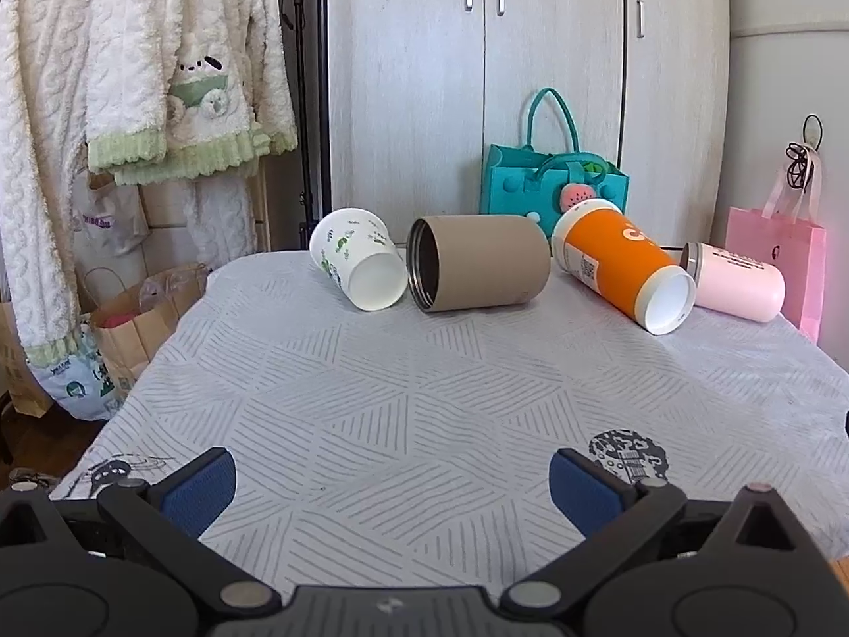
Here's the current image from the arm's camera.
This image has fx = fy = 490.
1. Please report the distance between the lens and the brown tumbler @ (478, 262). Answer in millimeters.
Around 356 millimeters
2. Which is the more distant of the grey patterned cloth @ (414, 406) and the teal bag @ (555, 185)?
The teal bag
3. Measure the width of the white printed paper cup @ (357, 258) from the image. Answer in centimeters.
Around 6.0 centimeters
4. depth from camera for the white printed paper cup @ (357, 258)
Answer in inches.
Around 14.6 inches
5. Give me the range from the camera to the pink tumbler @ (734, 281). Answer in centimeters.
Around 37.6 centimeters
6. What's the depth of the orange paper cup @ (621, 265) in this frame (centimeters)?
Around 37.2 centimeters
